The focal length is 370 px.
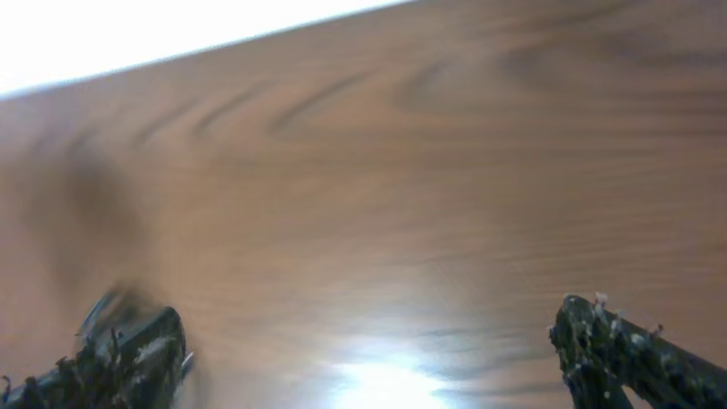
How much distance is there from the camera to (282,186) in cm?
37.0

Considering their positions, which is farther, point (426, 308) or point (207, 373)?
point (207, 373)

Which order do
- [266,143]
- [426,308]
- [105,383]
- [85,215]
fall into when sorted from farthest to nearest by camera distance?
[85,215] → [266,143] → [426,308] → [105,383]

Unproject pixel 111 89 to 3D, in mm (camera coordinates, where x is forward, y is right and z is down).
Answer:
(463, -315, -144)

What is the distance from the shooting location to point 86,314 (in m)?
0.451

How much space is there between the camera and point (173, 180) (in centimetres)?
41.9

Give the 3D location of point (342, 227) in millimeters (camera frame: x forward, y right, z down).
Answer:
(346, -16, 23)

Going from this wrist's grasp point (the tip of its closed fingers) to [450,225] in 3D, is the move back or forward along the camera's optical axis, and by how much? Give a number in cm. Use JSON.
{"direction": "forward", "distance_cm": 21.8}

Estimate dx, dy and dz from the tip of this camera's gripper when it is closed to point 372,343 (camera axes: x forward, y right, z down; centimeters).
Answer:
(23.4, 1.1, 9.1)

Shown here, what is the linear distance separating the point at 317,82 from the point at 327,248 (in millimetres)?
164

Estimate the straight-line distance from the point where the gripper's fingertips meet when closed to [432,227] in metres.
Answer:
0.232

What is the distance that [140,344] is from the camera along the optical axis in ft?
0.254

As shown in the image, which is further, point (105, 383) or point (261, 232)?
point (261, 232)

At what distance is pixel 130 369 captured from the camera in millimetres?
74

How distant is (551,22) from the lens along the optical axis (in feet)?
0.976

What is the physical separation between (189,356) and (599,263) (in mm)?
402

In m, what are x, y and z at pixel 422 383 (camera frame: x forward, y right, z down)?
(0.312, 0.053, 0.154)

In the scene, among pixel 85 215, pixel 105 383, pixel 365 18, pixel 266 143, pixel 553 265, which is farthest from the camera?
pixel 85 215

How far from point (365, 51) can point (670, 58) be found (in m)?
0.241

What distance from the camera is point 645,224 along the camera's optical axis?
26.7 cm

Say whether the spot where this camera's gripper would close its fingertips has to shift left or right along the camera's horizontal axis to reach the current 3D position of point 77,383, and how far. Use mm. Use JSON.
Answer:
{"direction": "left", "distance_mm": 48}

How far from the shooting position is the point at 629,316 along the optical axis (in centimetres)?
26.7

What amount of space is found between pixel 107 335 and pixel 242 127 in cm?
30.2

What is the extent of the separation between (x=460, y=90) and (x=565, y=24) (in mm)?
94

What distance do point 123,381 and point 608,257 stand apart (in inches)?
12.10

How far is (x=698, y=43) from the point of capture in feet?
0.866

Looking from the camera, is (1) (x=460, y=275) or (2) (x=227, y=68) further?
(2) (x=227, y=68)
